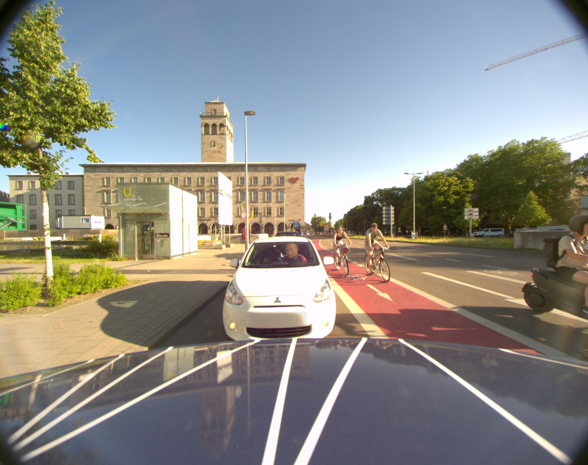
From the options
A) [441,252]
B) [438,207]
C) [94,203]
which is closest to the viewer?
[441,252]

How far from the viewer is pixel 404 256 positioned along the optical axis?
12628mm

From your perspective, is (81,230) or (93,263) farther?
(81,230)

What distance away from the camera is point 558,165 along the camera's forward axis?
6094cm

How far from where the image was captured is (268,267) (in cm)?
468

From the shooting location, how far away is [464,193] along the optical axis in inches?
1992

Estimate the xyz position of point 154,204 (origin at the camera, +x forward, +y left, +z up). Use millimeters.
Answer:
(11241, 7678, 1647)

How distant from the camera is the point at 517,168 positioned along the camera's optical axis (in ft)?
173

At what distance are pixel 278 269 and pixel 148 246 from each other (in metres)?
12.1

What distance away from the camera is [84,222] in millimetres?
44279

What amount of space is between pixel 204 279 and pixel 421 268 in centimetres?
875

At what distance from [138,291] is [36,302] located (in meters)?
1.82

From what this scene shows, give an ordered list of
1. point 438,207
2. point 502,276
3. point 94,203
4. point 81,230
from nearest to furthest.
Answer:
point 502,276
point 81,230
point 438,207
point 94,203

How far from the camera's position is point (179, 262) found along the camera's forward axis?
11372mm

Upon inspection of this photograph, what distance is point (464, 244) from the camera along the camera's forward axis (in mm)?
16768

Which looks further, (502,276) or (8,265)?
(8,265)

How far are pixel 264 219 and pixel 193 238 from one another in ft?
138

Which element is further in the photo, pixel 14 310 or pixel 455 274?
pixel 455 274

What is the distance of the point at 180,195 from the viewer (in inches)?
489

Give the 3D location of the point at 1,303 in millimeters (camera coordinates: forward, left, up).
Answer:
(3769, 5363, -1249)

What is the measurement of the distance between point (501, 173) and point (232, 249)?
7181cm

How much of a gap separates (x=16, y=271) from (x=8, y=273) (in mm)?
407

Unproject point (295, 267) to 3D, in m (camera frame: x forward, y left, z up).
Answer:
(4.52, 0.00, -0.71)
